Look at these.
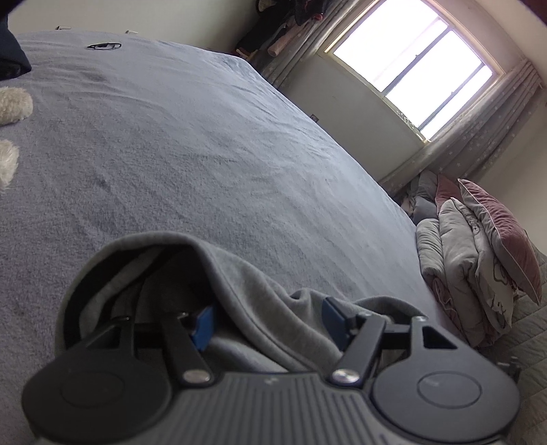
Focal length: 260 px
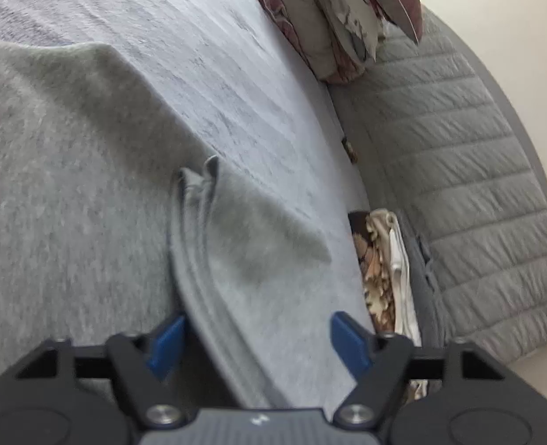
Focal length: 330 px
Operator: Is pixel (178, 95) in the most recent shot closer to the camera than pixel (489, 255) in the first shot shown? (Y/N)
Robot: Y
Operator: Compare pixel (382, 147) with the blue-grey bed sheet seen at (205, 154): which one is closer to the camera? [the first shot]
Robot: the blue-grey bed sheet seen at (205, 154)
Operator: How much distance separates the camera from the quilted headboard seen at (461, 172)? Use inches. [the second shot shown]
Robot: 35.5 inches
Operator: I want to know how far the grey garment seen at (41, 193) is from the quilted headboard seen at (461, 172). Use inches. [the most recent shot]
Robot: 41.5 inches
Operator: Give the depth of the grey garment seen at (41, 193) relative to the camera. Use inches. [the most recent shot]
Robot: 4.3 inches
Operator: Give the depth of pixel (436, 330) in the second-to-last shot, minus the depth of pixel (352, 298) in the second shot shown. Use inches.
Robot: -16.1 inches
